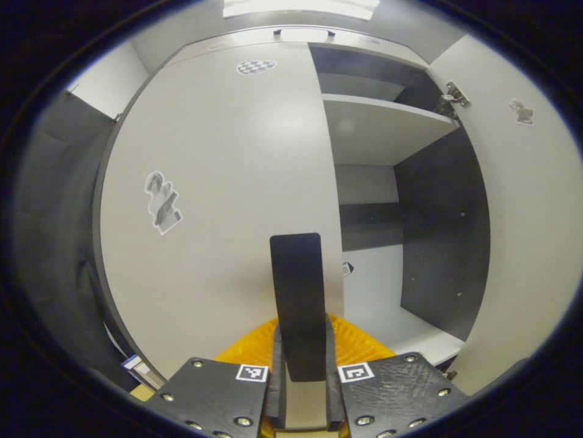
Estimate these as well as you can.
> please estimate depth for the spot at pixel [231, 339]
5.8 inches
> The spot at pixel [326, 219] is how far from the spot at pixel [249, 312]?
4.5 inches
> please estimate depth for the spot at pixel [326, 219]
6.3 inches
